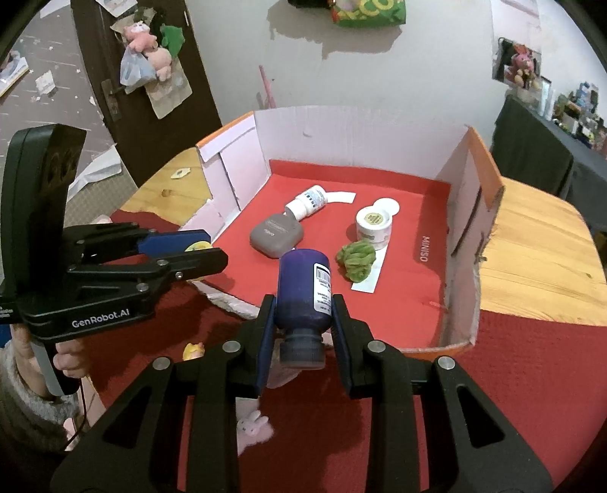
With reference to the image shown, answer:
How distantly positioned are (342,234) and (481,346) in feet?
0.60

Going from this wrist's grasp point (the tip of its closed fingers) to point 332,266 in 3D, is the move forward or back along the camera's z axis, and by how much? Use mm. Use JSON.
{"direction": "forward", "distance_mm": 96}

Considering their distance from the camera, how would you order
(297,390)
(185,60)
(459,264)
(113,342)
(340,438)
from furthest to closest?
(185,60) → (113,342) → (459,264) → (297,390) → (340,438)

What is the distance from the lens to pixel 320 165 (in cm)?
30.5

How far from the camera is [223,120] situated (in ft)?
5.04

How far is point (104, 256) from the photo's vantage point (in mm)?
133

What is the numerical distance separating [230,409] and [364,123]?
282 mm

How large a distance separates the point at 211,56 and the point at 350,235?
1651 millimetres

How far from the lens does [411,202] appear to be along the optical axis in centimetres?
26.3

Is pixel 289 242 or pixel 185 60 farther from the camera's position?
pixel 185 60

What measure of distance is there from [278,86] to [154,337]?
1417 mm

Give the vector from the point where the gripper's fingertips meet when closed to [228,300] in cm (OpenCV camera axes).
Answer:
(-6.1, 1.2, 5.5)

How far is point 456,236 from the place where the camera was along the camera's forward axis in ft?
0.67

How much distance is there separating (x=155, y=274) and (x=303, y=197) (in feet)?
0.62

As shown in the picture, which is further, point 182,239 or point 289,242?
point 289,242

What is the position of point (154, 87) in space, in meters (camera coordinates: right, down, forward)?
(-0.839, -0.891, 0.933)

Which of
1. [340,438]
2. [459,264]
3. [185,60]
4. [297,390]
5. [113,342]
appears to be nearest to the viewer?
[340,438]

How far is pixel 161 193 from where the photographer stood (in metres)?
0.42

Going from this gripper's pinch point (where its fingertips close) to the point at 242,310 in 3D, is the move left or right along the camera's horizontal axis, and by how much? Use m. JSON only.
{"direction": "left", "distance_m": 0.043}

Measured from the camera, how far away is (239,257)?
25.1cm

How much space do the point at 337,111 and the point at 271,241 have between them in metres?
0.17

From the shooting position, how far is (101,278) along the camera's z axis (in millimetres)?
91

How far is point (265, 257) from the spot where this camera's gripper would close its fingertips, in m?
0.12

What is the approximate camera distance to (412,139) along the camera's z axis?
0.741 ft

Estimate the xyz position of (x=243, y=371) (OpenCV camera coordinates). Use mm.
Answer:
(-19, 43, 69)

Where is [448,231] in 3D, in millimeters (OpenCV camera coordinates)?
(163, -11, 223)

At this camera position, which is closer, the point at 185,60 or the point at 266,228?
the point at 266,228
